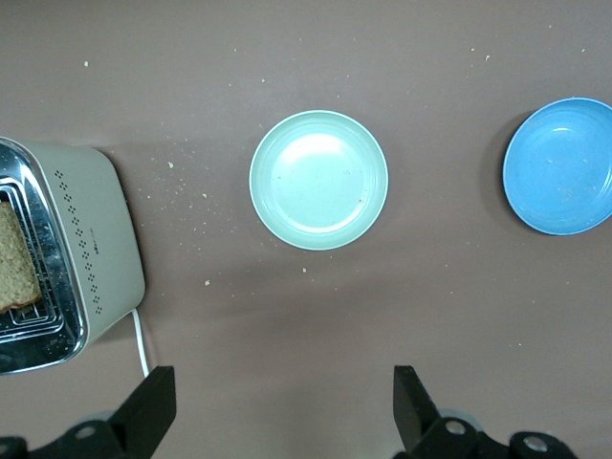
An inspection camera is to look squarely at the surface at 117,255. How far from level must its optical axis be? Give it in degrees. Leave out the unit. 2
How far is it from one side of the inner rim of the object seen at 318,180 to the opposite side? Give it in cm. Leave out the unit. 18.6
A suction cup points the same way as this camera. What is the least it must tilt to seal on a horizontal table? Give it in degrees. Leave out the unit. 9
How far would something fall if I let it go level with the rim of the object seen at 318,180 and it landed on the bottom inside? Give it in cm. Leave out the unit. 1.5
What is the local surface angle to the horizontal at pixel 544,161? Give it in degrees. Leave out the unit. 1
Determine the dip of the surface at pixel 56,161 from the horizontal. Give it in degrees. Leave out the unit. 89
